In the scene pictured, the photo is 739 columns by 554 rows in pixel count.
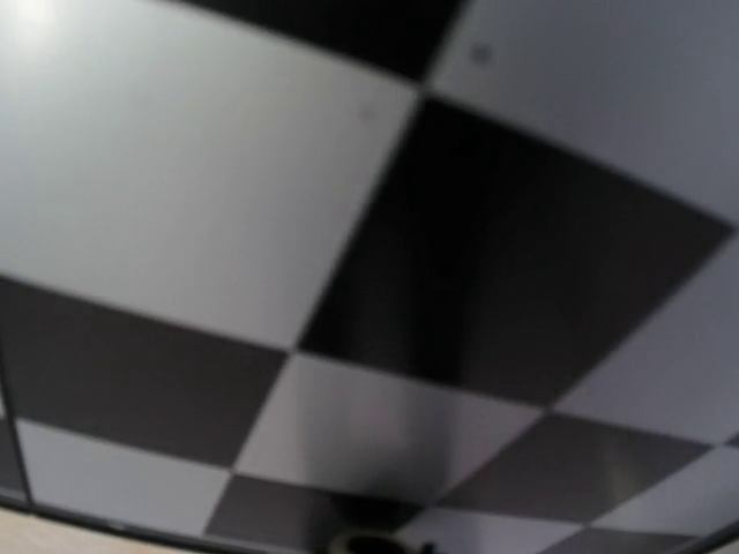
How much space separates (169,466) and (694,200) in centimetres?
7.6

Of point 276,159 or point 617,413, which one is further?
point 617,413

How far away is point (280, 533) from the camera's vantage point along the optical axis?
0.335 ft

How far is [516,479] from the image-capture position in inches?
3.25

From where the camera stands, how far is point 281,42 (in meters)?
0.036

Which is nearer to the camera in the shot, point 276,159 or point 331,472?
point 276,159

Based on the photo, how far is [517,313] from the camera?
0.180 feet

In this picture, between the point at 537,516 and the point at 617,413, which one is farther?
the point at 537,516

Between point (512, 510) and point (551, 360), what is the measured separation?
44 millimetres

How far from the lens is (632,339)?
58mm

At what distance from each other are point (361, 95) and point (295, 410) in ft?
0.136

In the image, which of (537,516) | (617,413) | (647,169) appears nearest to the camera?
(647,169)

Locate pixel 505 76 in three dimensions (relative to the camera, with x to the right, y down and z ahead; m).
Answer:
(0.009, -0.013, 0.038)

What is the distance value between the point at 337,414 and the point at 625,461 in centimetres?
4.3

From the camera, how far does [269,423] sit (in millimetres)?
71

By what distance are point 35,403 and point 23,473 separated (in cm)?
2.9

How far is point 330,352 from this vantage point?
0.060 m

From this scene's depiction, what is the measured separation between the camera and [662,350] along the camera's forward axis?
59mm

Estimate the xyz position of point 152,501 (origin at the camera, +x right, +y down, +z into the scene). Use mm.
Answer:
(-36, 38, 93)

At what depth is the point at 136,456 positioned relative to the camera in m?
0.080

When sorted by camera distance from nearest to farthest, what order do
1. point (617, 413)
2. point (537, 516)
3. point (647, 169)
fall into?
point (647, 169)
point (617, 413)
point (537, 516)

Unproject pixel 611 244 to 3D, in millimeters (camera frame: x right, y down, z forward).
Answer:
(21, -3, 48)
